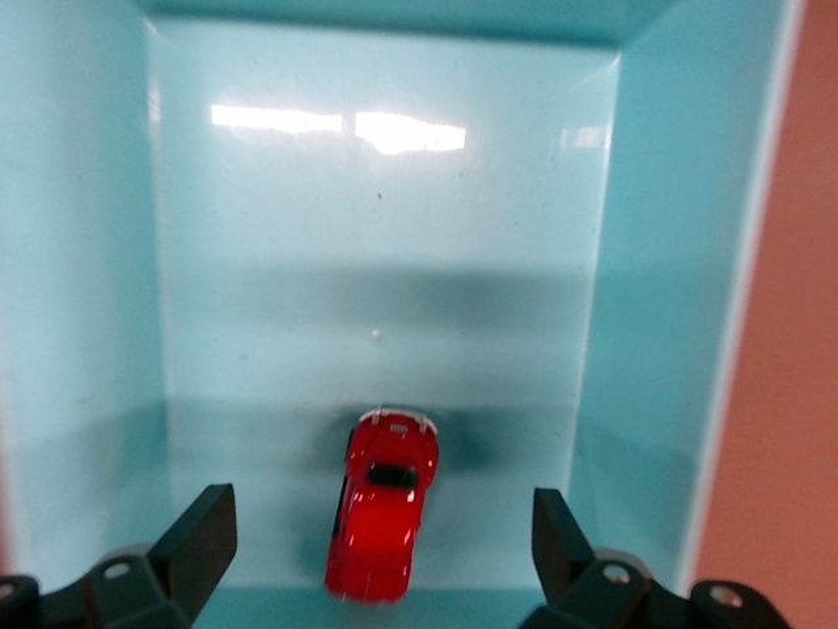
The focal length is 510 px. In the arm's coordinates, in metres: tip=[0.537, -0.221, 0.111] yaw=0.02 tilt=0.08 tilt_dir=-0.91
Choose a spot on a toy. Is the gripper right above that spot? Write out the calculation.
Toy: at (390, 451)
Going straight down, the gripper lands at: (389, 391)
Offset right in the image ~ 0.001 m
Offset up in the image ~ -0.016 m
Image right, in the arm's axes = (cos(yaw), sin(yaw)) = (cos(0.02), sin(0.02)) = (1.000, 0.020)
Image up, in the arm's axes = (-sin(yaw), cos(yaw)) = (-0.020, 1.000)
Move = offset right * image right + offset up * image up = 0.001 * (1.000, 0.020) + (-0.016) * (-0.020, 1.000) = (0.001, -0.016) m
Target = tip + move = (0.537, -0.221) + (0.001, -0.016) = (0.538, -0.237) m
Distance to move = sqrt(0.001**2 + (-0.016)**2) = 0.016 m
Lined up (within 0.02 m)? 0.016 < 0.02, so yes
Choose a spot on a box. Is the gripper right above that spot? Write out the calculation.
Box: at (290, 216)
Going straight down, the gripper lands at: (389, 391)
Offset right in the image ~ -0.047 m
Offset up in the image ~ 0.092 m
Image right, in the arm's axes = (cos(yaw), sin(yaw)) = (cos(0.02), sin(0.02)) = (1.000, 0.020)
Image up, in the arm's axes = (-sin(yaw), cos(yaw)) = (-0.020, 1.000)
Move = offset right * image right + offset up * image up = -0.047 * (1.000, 0.020) + 0.092 * (-0.020, 1.000) = (-0.049, 0.091) m
Target = tip + move = (0.537, -0.221) + (-0.049, 0.091) = (0.488, -0.130) m
Distance to move = sqrt((-0.049)**2 + 0.091**2) = 0.103 m
Lined up (within 0.02 m)? 0.103 >= 0.02, so no
